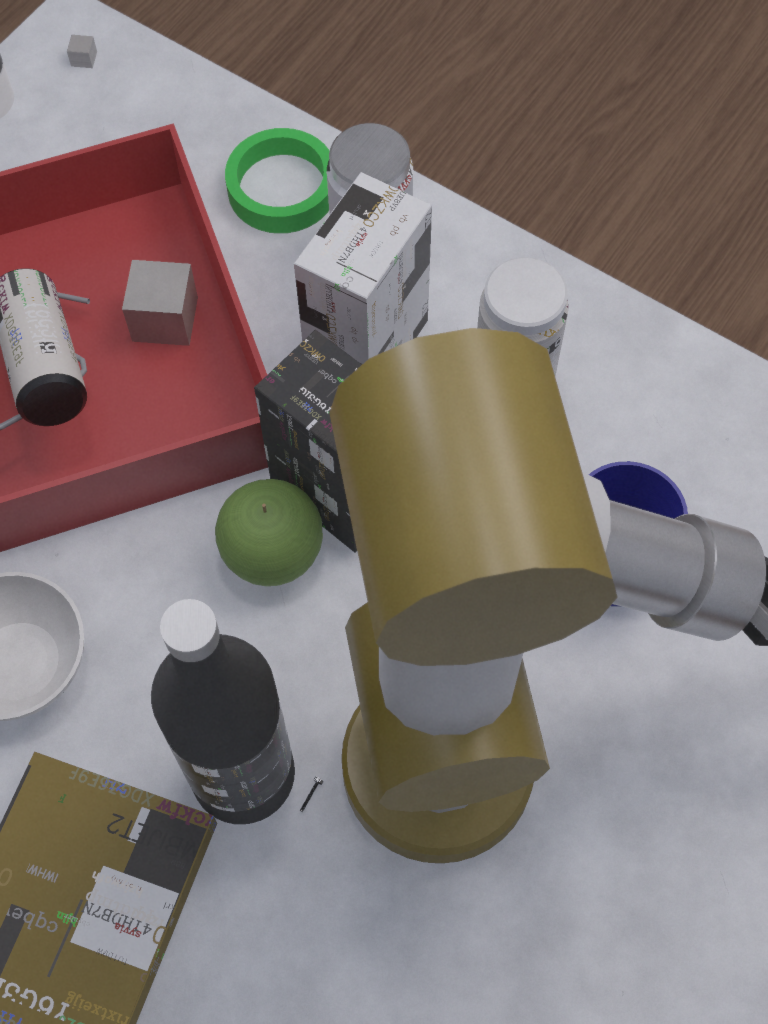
<question>Depth estimate for the cube at pixel column 82, row 51, please. Report lengths in inches.</question>
<answer>51.2</answer>
<question>The bottle at pixel column 221, row 717 and the box at pixel column 367, row 270: distance? Report lengths in inches.</question>
<answer>14.5</answer>
<question>Between the bottle at pixel column 221, row 717 and point column 697, row 759, which is further from where the shot was taken?</question>
<answer>point column 697, row 759</answer>
<question>Which lies at a shorter distance from the camera: point column 119, row 168 or the box at pixel column 367, row 270?</question>
<answer>box at pixel column 367, row 270</answer>
<question>Find the depth of point column 114, row 787. Report lengths in inches.</question>
<answer>39.4</answer>
